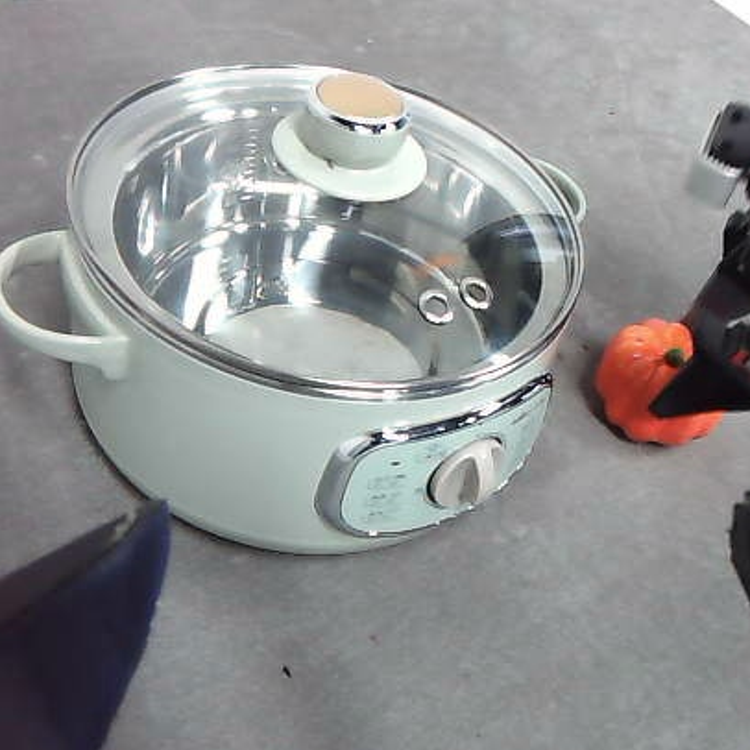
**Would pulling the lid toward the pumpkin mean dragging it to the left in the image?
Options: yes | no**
no

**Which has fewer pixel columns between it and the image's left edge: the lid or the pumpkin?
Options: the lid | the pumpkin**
the lid

